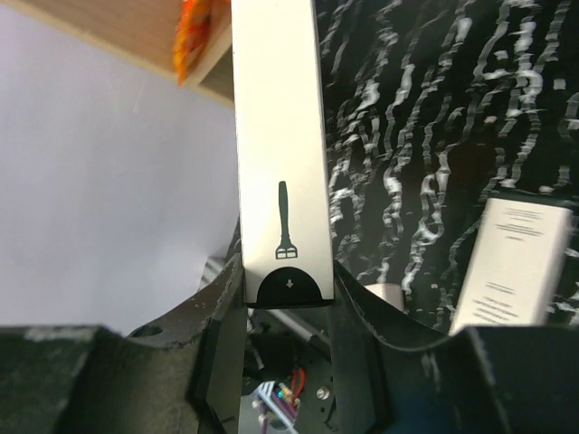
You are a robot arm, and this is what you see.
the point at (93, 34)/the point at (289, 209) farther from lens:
The point at (93, 34)
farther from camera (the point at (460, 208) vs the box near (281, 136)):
The point at (460, 208)
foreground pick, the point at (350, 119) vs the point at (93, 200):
The point at (350, 119)
